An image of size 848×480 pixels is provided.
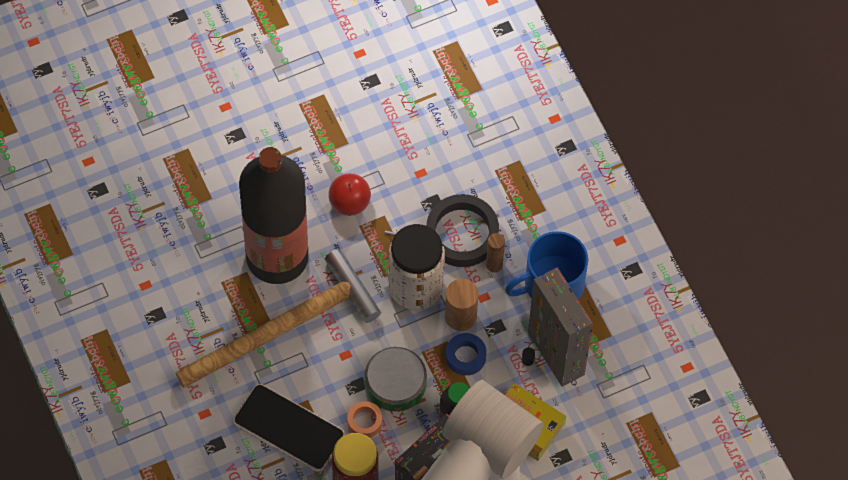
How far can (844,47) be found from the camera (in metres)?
5.490

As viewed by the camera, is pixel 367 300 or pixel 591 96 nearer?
pixel 367 300

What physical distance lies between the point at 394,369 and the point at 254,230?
272 mm

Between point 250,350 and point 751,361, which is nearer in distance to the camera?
point 250,350

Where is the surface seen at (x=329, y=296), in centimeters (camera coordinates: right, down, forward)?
(-13.1, 7.8, 426.0)

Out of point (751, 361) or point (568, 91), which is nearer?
point (568, 91)

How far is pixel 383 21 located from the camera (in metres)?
4.470

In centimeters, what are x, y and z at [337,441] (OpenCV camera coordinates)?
(-11.5, 26.7, 409.1)

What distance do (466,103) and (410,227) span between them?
0.992 feet

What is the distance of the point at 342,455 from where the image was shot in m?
4.081

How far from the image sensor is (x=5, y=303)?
4276 millimetres

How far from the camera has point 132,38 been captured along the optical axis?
14.610ft

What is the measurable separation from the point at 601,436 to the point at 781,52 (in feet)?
4.810

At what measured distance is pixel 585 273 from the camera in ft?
13.883

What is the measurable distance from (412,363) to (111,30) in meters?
0.689

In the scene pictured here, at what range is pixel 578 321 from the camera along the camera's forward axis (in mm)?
4078

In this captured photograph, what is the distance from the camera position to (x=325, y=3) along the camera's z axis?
4.482 meters
